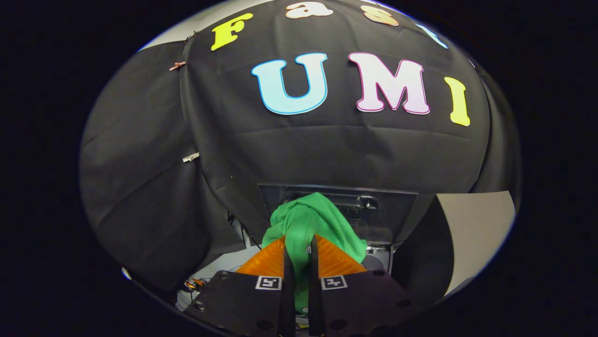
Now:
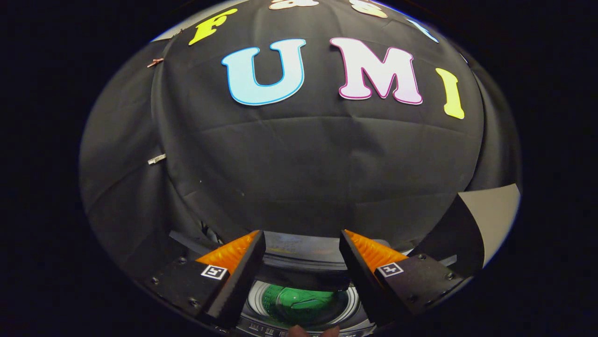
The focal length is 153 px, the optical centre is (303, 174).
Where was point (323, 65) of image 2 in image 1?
[343, 80]
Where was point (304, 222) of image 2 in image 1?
hidden
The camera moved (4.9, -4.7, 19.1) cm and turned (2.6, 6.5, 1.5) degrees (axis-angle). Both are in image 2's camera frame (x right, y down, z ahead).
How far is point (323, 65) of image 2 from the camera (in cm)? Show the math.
Match in image 1: (343, 80)
Lens distortion: too large to triangulate
Depth by eye ≈ 32.7 cm
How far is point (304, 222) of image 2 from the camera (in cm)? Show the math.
Match in image 1: hidden, so can't triangulate
Depth by eye ≈ 58.5 cm
